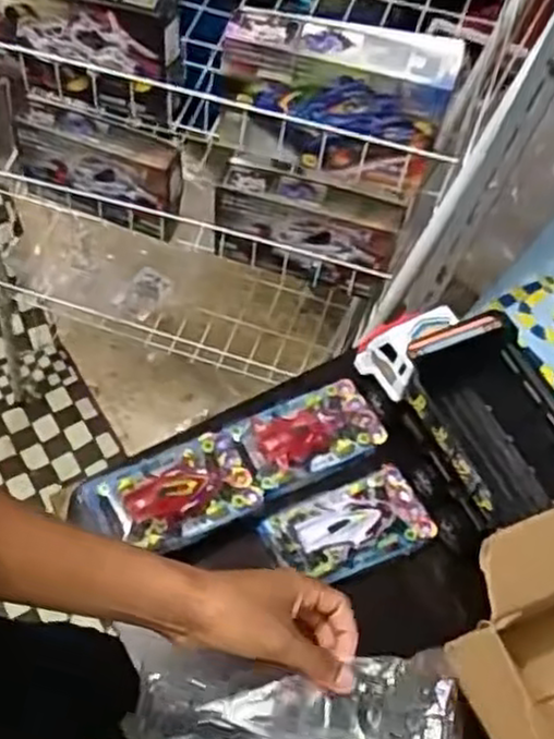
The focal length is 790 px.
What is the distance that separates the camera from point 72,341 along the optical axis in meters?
1.862

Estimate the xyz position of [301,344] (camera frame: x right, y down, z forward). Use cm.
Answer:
(3.8, -4.0, 149.3)

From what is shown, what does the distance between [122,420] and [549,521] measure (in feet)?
4.045

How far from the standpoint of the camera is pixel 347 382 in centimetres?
97.7

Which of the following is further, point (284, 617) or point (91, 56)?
point (91, 56)

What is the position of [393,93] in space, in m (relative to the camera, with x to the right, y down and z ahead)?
(0.107, -0.266, 0.832)

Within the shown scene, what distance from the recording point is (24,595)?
0.498 m

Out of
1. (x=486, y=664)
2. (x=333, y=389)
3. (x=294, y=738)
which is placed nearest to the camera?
(x=294, y=738)

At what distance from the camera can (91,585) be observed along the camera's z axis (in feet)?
1.631

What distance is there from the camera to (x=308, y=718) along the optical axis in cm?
55.2

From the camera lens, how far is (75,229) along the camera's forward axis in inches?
61.45

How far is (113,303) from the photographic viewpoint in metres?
1.403

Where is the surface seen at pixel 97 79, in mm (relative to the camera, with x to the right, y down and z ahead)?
(-210, -329, 923)

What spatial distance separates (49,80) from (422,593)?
73.8cm

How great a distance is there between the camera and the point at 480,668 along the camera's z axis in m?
0.700

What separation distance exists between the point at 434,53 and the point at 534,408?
0.371 meters

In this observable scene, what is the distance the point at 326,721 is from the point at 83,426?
4.177ft

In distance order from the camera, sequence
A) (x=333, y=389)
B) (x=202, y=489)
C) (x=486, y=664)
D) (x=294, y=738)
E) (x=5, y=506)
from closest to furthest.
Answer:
(x=5, y=506)
(x=294, y=738)
(x=486, y=664)
(x=202, y=489)
(x=333, y=389)

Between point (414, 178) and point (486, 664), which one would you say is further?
point (414, 178)

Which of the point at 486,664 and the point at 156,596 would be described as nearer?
the point at 156,596

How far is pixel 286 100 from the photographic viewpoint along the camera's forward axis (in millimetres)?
873

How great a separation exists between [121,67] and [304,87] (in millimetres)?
209

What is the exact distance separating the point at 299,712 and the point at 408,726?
0.247 ft
